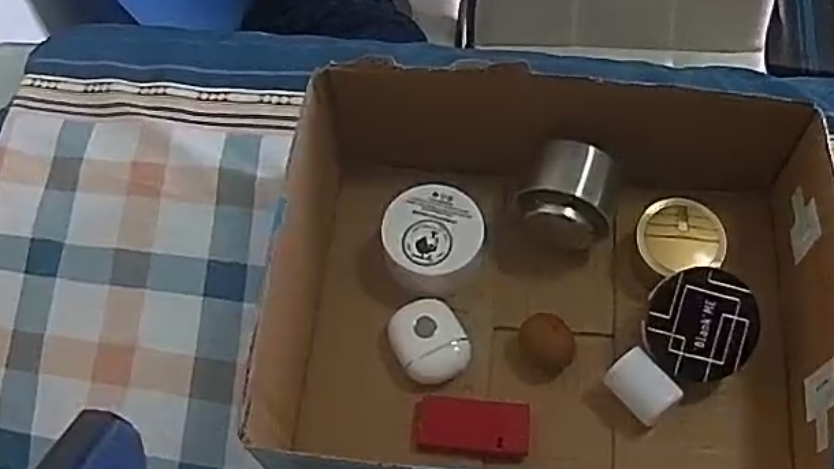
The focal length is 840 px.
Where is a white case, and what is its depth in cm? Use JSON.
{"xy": [429, 339], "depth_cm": 51.9}
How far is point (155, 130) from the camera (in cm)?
62.6
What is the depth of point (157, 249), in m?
0.572
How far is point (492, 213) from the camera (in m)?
0.598
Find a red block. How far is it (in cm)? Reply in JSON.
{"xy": [471, 425], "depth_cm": 50.0}
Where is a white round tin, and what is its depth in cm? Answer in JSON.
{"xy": [434, 237], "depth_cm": 54.2}
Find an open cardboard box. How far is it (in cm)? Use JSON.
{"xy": [816, 296], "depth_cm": 50.2}
